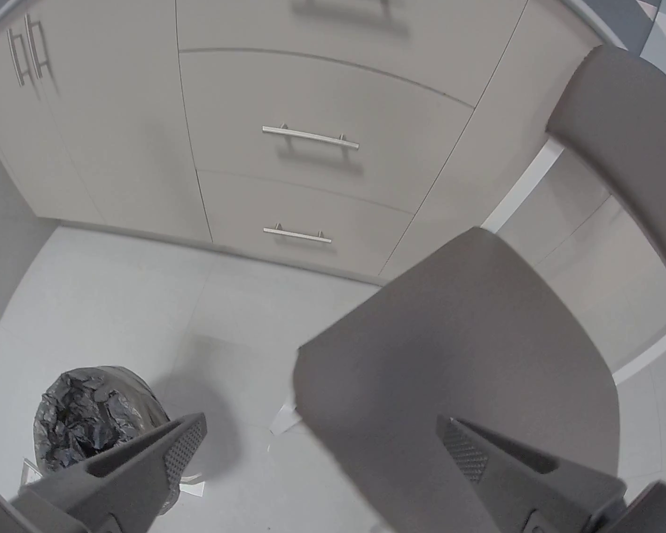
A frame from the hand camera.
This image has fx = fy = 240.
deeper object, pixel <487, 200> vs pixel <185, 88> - Pixel <487, 200>
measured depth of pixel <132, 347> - 0.493 m
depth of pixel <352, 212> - 0.493 m
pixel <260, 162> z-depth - 0.421 m
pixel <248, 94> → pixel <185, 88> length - 0.110 m
